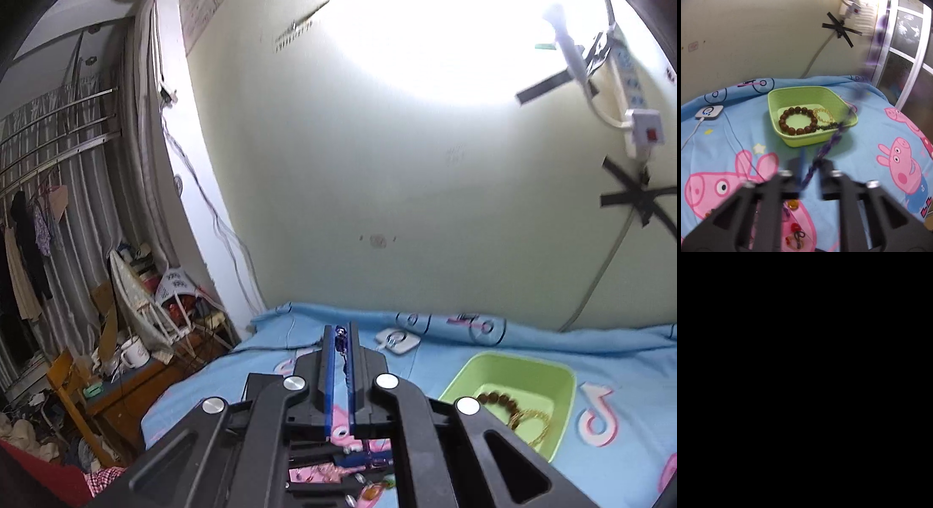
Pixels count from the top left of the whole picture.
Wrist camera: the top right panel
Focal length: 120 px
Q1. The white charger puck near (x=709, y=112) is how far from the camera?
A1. 25.1 centimeters.

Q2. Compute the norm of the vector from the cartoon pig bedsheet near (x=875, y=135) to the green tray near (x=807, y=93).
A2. roughly 21.8 centimeters

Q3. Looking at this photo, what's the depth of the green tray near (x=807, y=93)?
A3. The camera is 32.3 centimeters from the green tray near (x=807, y=93).

